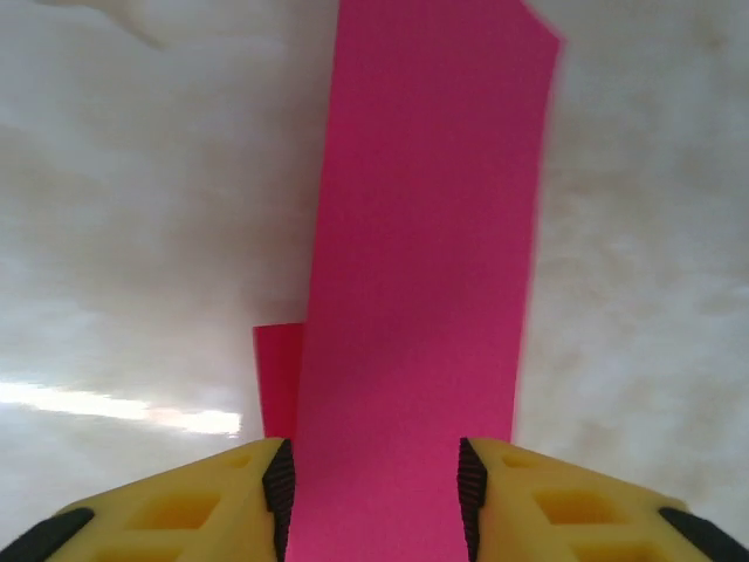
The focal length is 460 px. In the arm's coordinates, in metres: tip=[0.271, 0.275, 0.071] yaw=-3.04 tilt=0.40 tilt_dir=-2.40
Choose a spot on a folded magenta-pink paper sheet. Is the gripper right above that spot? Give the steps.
Folded magenta-pink paper sheet: at (421, 269)
Where the gripper would land: (318, 361)
Error right in the picture ≈ 0.036 m
Error up in the picture ≈ 0.027 m
Picture right, in the arm's axes = (cos(yaw), sin(yaw)) = (cos(-3.04), sin(-3.04)) = (-0.995, -0.101)
Picture up, in the arm's axes = (-sin(yaw), cos(yaw)) = (0.101, -0.995)
Move = error right × picture right + error up × picture up = 0.036 × (-0.995, -0.101) + 0.027 × (0.101, -0.995) = (-0.033, -0.031) m
New position = tip + move = (0.271, 0.275) + (-0.033, -0.031) = (0.238, 0.244) m
Distance to move = √((-0.033)² + (-0.031)²) = 0.045 m
Lined up (within 0.02 m)? 0.045 ≥ 0.02, so no
